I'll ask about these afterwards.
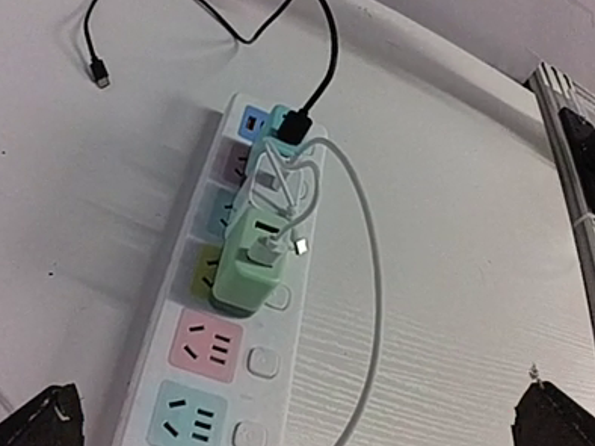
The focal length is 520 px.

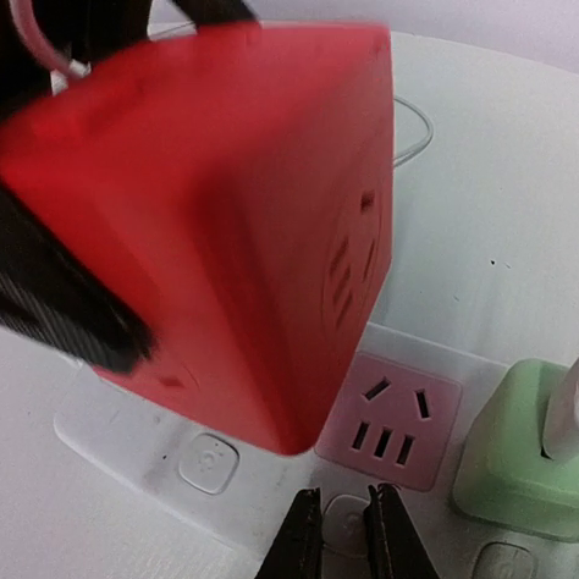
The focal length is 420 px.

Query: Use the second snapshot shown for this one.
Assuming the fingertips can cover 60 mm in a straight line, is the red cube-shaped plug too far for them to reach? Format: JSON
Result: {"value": true}
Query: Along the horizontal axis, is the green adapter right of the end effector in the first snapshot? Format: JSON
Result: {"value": false}
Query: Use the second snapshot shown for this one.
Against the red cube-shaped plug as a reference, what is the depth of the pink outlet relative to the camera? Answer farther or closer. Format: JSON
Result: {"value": "farther"}
